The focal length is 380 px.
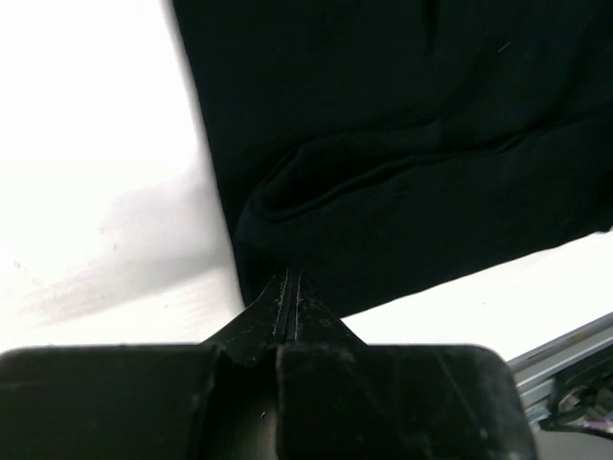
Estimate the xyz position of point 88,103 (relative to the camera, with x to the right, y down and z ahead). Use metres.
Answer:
(-0.072, -0.043, 0.121)

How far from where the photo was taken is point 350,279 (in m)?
0.18

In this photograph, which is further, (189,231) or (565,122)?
(565,122)

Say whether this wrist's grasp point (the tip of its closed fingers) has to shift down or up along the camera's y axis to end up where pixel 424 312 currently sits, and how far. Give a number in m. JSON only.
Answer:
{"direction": "down", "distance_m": 0.031}

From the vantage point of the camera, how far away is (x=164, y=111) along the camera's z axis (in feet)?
0.43

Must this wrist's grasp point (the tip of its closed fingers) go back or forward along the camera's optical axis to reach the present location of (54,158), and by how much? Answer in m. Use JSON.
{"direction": "back", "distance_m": 0.026}

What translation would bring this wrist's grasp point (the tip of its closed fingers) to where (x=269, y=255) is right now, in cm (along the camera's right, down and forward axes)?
(-1.1, -0.8, 1.2)

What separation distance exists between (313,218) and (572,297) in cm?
24.5

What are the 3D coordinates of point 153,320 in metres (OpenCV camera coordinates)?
(-0.068, 0.037, 0.164)

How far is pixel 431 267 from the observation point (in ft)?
0.65

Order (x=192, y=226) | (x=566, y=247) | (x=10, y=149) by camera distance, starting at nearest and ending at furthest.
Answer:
1. (x=10, y=149)
2. (x=192, y=226)
3. (x=566, y=247)

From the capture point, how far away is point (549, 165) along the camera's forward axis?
19.5 centimetres

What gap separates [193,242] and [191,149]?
0.04m

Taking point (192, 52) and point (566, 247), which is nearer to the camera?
point (192, 52)

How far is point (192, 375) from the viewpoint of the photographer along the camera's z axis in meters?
0.03

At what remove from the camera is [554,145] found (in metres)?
0.19

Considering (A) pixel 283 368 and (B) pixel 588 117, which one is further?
(B) pixel 588 117

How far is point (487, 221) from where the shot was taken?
0.20 m

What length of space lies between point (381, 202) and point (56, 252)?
13.2cm

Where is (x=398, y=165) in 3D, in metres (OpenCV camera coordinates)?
(0.039, -0.031, 0.165)

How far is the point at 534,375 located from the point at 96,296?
0.34 meters

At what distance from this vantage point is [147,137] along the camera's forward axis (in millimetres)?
132

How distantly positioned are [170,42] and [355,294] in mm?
134

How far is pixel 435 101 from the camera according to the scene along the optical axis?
160 mm

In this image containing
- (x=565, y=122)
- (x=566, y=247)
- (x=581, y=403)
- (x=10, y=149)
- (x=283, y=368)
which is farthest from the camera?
(x=581, y=403)

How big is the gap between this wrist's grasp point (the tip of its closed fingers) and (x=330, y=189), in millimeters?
40

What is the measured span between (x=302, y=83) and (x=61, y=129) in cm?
8.3
